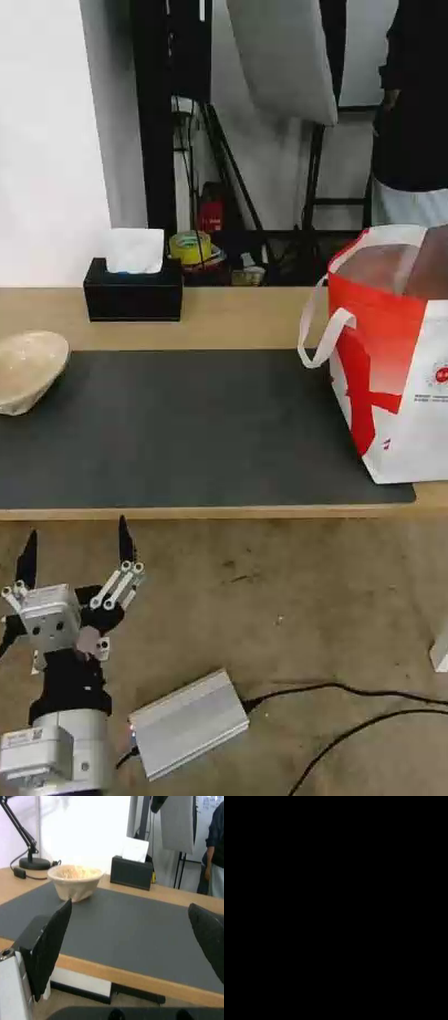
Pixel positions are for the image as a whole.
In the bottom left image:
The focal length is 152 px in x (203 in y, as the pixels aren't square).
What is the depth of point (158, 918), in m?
0.491
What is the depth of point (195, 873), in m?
2.789
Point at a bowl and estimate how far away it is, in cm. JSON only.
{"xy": [75, 880], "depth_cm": 42.1}
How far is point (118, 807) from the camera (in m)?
0.801
